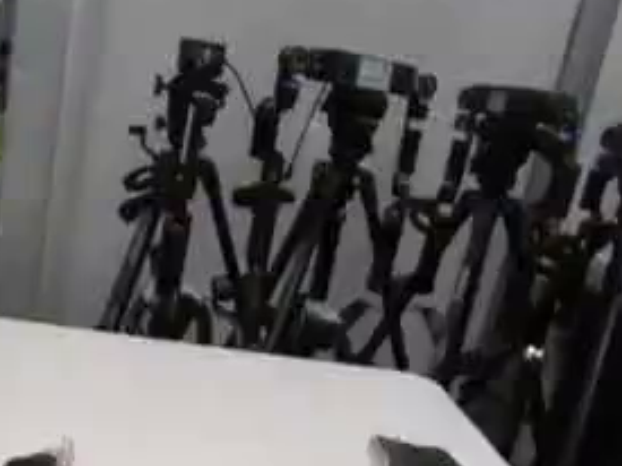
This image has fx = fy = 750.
Would you say the spot at (132, 150) lies more than 2.9 m from where the camera is? Answer yes or no.
=> no
Range to the spot at (134, 26)? I need it in m. Roughly is fine.
=> approx. 1.6 m
How much farther away does the spot at (367, 3) sit than the spot at (308, 263)? I need it in m. Roughly is fine.
=> approx. 0.3 m
Pick the farther one: the spot at (46, 408) or the spot at (505, 73).
=> the spot at (505, 73)
Can you tell how far the spot at (417, 53) is from the camera? I need it in m. Roughly is fine.
=> approx. 1.7 m
How far off is the spot at (134, 26) from the spot at (505, 73)? I need it in m. Roughly is fine.
=> approx. 0.8 m
